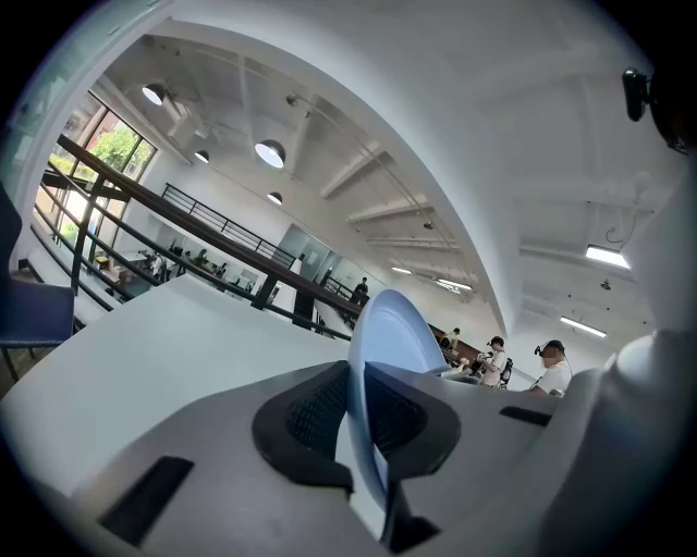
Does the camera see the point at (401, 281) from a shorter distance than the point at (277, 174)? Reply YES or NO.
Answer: NO.
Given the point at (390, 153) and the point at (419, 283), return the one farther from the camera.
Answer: My answer is the point at (419, 283).
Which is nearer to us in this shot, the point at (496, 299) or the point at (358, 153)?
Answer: Looks like the point at (496, 299).
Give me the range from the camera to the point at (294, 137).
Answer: Its depth is about 3.34 metres.
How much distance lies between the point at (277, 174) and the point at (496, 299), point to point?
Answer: Around 7.23 metres.
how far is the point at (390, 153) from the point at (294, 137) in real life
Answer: Looks like 3.93 metres.
